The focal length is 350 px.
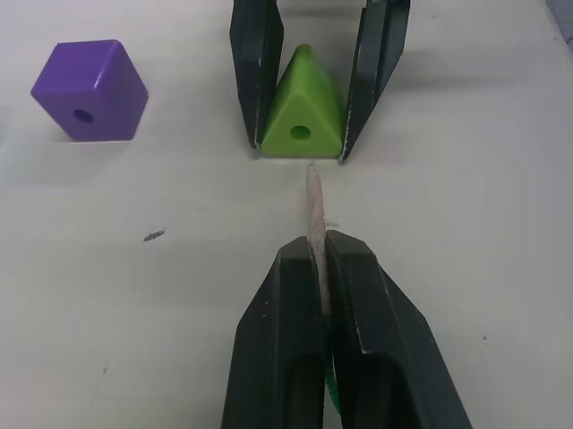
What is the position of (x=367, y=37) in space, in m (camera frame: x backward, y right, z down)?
(-0.115, 0.027, -0.059)

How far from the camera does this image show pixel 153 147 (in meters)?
0.148

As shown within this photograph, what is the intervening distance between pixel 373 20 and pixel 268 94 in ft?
0.141

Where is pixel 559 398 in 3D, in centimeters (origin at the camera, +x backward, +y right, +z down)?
(-8.9, 6.9, 4.7)

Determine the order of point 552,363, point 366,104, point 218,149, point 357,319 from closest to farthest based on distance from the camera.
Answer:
point 357,319 < point 552,363 < point 366,104 < point 218,149

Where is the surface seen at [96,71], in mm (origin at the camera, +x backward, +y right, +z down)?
(-131, -71, -54)

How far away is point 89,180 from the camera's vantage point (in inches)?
5.59

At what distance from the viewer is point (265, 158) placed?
138 millimetres

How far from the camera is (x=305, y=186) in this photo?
12.9cm

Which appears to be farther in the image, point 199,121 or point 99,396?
point 199,121

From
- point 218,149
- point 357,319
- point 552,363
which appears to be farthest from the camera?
point 218,149

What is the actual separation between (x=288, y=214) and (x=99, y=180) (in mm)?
79

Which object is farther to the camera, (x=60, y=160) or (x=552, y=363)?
(x=60, y=160)

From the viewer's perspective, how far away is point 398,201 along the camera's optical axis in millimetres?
122

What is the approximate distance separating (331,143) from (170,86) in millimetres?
89

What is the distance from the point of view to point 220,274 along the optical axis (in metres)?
0.115

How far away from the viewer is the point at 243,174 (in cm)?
13.5

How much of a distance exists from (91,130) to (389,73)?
0.392 feet

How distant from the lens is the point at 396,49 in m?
0.117

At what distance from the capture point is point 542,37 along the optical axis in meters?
0.159

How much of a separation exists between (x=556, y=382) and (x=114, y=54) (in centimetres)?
17.9

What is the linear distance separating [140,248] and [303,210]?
5.9 cm
